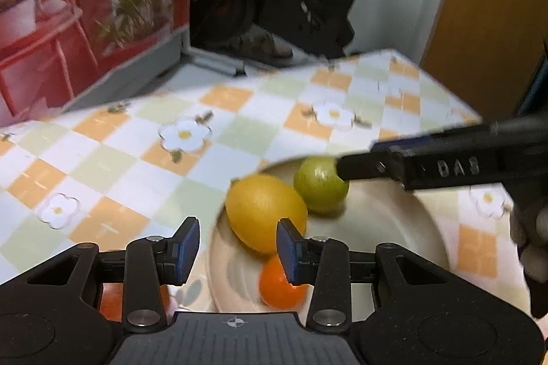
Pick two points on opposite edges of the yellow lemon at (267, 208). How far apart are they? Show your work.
Physical span ~ 5.4 cm
Endpoints: (233, 230), (296, 191)
Span in the image = sqrt((296 - 233)**2 + (230 - 191)**2) = 74 px
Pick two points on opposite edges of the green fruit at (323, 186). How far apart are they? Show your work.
Physical span ~ 4.9 cm
Endpoints: (305, 159), (337, 207)
Span in the image = sqrt((337 - 305)**2 + (207 - 159)**2) = 58 px
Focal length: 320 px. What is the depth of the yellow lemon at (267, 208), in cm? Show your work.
Depth = focal length * physical span / span in the image = 320 * 5.4 / 74 = 23.4 cm
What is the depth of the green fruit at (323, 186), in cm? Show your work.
Depth = focal length * physical span / span in the image = 320 * 4.9 / 58 = 27.0 cm
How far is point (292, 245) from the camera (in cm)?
11.6
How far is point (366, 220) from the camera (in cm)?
26.0
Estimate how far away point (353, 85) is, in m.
0.43
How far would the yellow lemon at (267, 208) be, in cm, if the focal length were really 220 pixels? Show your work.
Depth = focal length * physical span / span in the image = 220 * 5.4 / 74 = 16.1 cm
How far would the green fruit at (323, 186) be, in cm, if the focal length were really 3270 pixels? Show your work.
Depth = focal length * physical span / span in the image = 3270 * 4.9 / 58 = 276.3 cm
